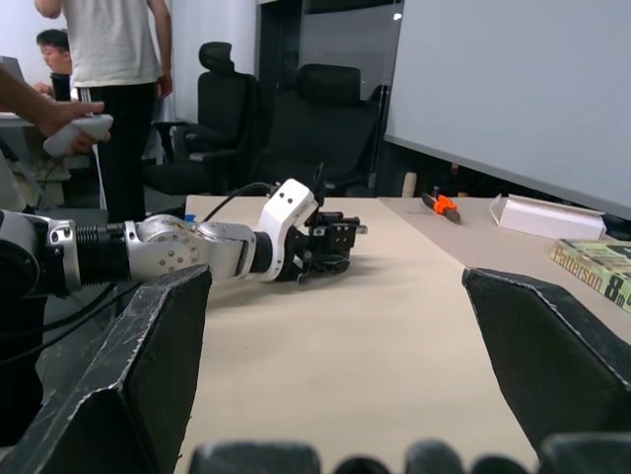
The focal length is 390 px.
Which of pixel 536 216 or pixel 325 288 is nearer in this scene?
pixel 325 288

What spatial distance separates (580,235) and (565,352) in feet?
2.39

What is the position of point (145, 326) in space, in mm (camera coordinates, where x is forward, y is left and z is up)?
(66, 29, -15)

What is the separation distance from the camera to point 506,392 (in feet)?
0.28

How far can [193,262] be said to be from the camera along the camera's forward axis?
0.36 metres

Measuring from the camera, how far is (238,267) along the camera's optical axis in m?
0.40

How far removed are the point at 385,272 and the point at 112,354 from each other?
459 mm

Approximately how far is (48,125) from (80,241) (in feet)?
1.78

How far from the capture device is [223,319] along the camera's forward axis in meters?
0.37

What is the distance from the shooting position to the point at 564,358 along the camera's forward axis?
0.07 metres

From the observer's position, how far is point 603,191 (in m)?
0.86

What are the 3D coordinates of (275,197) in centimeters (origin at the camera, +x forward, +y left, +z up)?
(43.3, 4.7, 4.4)

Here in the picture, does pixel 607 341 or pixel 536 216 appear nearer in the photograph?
pixel 607 341

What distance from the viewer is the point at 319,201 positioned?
43.9cm

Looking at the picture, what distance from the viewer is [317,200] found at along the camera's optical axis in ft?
1.43

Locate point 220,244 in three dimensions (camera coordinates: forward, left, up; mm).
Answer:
(372, 93, -6)

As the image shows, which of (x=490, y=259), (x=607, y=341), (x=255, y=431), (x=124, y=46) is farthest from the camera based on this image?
(x=124, y=46)

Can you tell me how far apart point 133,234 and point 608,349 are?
341 mm

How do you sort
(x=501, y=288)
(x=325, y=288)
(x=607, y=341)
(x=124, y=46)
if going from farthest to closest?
(x=124, y=46) > (x=325, y=288) > (x=501, y=288) > (x=607, y=341)

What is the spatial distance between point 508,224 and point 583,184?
327 mm

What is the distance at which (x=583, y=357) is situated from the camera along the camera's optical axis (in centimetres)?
6.3

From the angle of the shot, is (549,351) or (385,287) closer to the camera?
(549,351)

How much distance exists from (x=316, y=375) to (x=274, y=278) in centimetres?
14.7
